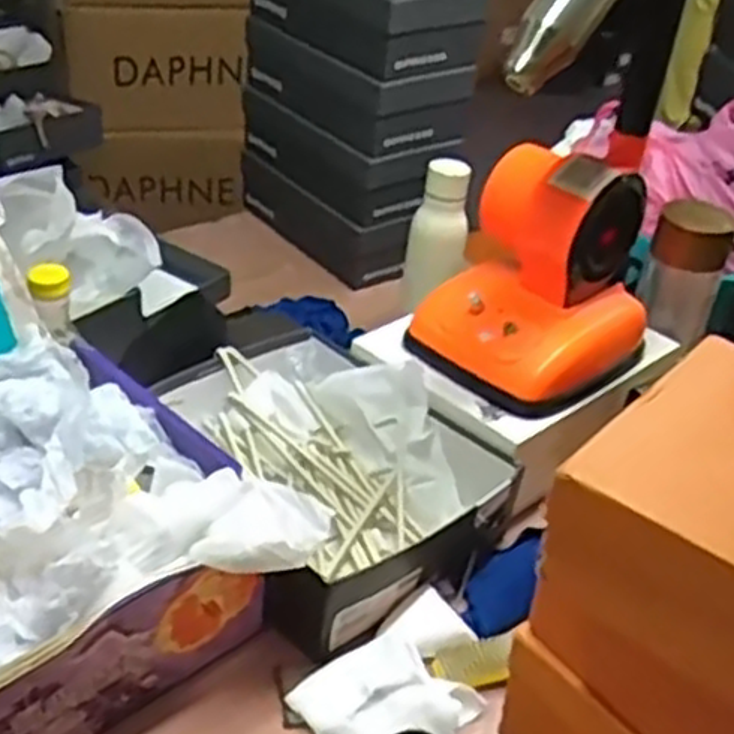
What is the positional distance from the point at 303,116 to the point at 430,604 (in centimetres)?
72.0

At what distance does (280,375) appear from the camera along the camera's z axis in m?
1.077

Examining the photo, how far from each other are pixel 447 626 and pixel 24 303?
0.478m

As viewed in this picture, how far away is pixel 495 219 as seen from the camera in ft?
3.345

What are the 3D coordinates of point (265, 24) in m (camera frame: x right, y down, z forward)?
(-0.132, -0.441, 1.319)

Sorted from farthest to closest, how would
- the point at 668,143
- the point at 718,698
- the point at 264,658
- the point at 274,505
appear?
the point at 668,143
the point at 264,658
the point at 274,505
the point at 718,698

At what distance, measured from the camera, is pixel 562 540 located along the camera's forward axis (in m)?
0.540

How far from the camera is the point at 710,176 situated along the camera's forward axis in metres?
1.236

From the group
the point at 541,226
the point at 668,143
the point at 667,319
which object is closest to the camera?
the point at 541,226

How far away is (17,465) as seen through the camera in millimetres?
843

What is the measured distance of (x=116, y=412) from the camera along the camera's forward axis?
2.770 ft

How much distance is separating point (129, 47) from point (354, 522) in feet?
6.266

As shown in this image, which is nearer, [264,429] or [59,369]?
[59,369]

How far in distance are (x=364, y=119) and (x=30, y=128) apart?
1104 mm

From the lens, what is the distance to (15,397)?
2.800 ft

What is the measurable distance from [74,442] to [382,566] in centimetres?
28.5

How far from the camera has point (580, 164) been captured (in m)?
0.950

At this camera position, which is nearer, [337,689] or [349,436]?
[337,689]

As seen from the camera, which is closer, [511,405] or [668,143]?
[511,405]

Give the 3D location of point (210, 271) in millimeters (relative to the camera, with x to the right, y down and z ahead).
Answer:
(-204, -122, 1298)

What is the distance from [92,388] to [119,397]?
0.025 metres

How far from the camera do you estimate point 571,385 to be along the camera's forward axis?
99.9 centimetres

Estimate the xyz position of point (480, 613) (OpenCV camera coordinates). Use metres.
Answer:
(0.099, 0.217, 0.870)
